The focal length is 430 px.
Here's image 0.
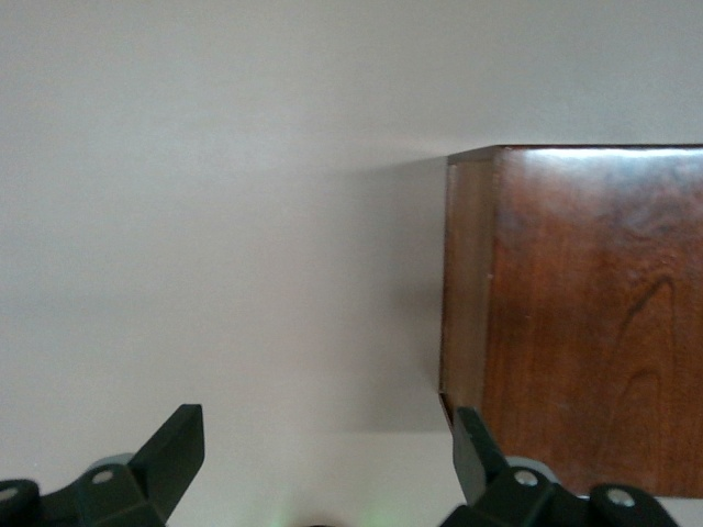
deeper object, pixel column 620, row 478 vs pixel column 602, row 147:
pixel column 620, row 478
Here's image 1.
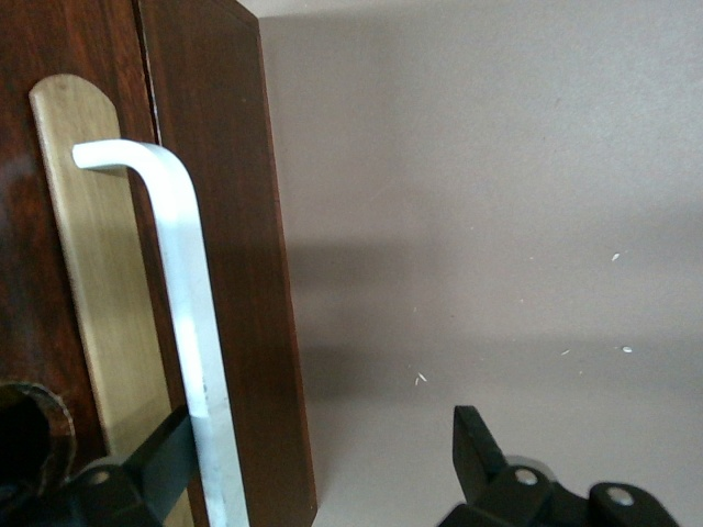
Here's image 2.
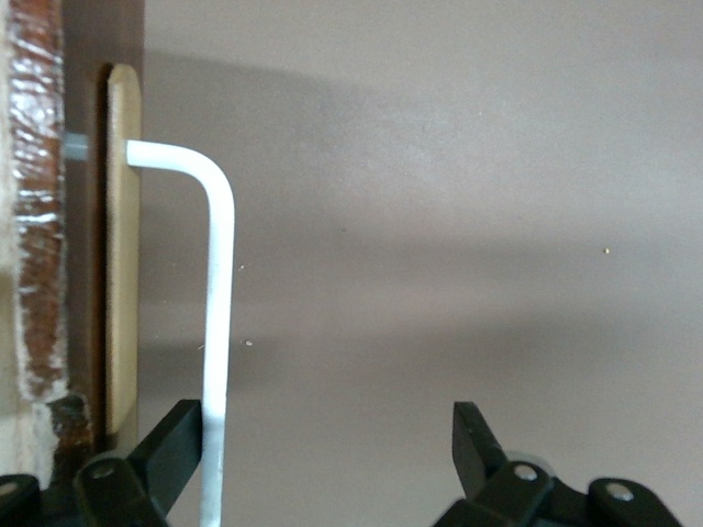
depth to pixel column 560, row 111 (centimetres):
34.5
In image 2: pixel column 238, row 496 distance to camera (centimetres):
32.2
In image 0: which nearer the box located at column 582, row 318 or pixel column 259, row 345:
box located at column 582, row 318
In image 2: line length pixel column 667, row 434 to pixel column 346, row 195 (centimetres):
42.0
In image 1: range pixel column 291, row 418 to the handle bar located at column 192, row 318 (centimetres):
17.5
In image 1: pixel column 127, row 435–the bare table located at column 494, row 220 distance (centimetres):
21.0
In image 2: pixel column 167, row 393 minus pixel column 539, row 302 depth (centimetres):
-7.4
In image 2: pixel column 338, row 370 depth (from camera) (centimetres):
32.8
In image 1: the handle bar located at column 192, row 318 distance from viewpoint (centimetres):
13.0
